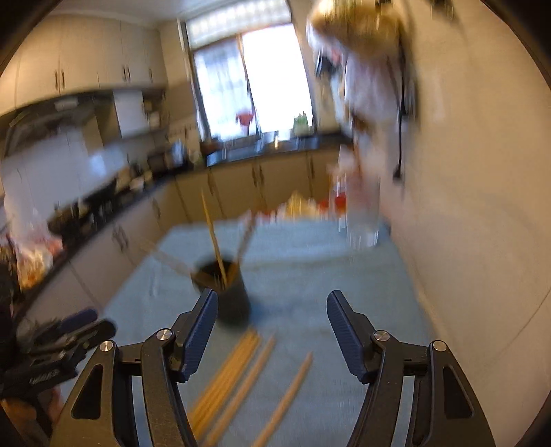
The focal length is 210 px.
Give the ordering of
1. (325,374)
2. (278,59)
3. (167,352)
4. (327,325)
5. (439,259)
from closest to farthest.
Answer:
(167,352) → (325,374) → (327,325) → (439,259) → (278,59)

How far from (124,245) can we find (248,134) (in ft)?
4.982

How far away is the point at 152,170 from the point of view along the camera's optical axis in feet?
5.127

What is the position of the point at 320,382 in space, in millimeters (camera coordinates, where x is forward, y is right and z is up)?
(232, 67, -197)

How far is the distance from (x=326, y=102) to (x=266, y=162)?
2.682 feet

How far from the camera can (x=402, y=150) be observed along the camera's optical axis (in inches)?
20.61

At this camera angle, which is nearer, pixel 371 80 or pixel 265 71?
pixel 371 80

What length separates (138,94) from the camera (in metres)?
1.296

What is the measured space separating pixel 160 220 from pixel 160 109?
1.318m

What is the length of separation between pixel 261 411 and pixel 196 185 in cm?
165.3

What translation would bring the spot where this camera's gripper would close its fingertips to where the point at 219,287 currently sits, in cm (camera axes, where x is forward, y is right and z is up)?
(16.9, -7.7, -3.7)

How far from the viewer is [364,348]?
7.0 centimetres

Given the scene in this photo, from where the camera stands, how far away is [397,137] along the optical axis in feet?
1.745

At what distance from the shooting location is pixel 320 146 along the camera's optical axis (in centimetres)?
132.4

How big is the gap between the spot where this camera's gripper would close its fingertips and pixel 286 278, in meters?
0.300

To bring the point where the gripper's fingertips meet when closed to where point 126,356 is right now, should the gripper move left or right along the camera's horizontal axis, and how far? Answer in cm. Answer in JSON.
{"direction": "left", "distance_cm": 6.1}

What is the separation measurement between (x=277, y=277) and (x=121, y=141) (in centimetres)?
204.2

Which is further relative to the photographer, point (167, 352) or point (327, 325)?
point (327, 325)

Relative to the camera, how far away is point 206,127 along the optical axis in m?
1.917

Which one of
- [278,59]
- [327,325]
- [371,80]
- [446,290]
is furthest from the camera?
[278,59]

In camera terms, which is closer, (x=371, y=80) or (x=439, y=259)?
(x=439, y=259)

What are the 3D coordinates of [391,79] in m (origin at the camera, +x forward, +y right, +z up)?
(0.402, 0.342, 0.453)

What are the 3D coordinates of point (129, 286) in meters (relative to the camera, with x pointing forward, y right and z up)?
(0.478, -0.394, -0.137)

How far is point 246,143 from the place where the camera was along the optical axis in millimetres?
1904

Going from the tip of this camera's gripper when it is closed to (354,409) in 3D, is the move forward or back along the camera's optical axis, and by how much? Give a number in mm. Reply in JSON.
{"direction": "forward", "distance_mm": 56}

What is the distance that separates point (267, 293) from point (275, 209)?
126.0cm

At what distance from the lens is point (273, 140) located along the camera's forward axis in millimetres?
1527
